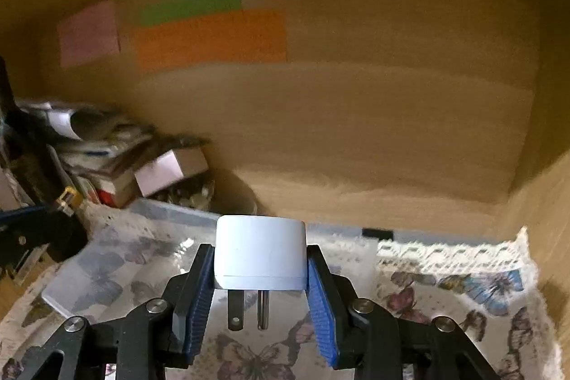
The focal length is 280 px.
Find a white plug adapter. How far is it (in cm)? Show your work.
Pixel: (260, 252)
Endpoints: (214, 253), (306, 253)
Size in pixels = 306 − 214 = 92 px
True size ≈ 3.6 cm
Distance from the camera = focal length × true size ÷ size in pixels = 280 × 3.6 ÷ 92 = 11.0 cm
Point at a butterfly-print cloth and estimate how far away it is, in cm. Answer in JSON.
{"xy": [468, 307], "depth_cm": 20.8}
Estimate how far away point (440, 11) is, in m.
0.20
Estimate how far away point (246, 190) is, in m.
0.39
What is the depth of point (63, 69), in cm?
36.7
